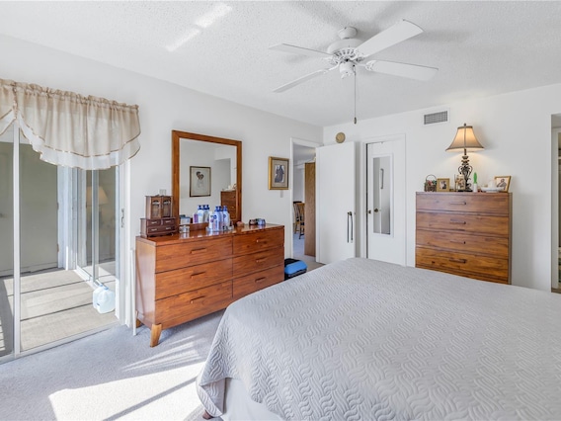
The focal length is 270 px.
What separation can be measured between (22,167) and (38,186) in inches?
7.8

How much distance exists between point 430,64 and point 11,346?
4243 millimetres

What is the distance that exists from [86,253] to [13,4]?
7.25 ft

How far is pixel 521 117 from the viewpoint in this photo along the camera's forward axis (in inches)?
118

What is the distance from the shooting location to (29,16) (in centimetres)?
191

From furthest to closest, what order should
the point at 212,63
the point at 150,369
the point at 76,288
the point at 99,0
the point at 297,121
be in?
the point at 297,121, the point at 76,288, the point at 212,63, the point at 150,369, the point at 99,0

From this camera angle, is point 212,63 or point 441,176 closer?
point 212,63

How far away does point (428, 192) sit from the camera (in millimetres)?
3250

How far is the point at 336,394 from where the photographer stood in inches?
37.5

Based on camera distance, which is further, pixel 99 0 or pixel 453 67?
pixel 453 67

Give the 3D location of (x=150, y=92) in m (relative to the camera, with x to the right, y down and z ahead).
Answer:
(-1.31, -1.20, 2.83)

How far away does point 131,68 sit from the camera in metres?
2.67

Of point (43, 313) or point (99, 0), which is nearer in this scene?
point (99, 0)

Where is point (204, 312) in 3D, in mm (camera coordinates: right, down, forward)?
(-723, 985, 2670)

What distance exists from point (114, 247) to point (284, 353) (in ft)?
8.14

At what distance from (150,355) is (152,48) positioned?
8.14 feet

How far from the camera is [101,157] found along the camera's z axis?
2.56 metres

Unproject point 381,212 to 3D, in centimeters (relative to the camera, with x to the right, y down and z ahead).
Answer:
(161, 4, 426)

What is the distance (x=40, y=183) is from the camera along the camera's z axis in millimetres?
2477

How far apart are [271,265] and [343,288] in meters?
1.62

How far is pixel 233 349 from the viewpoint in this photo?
1.41m

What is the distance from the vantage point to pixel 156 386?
191 cm

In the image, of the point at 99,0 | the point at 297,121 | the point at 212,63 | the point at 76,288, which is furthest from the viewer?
the point at 297,121
